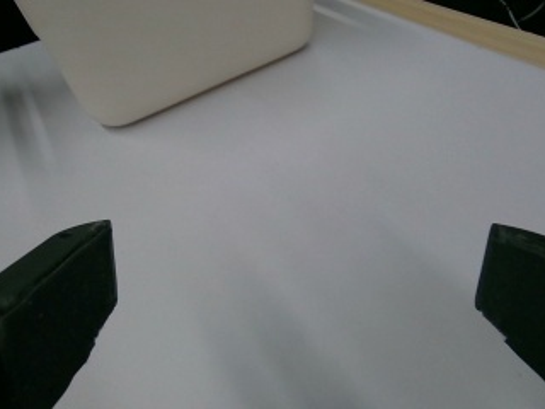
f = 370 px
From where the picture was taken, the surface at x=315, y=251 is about 22.5 cm away.
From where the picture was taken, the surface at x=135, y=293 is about 21.8 cm away.
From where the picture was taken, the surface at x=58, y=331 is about 6.5 cm away.
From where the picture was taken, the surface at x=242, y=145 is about 30.0 cm away.
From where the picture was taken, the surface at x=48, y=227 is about 26.2 cm away.
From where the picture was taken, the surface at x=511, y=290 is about 7.9 cm away.
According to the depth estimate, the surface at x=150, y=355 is 19.3 cm from the camera.
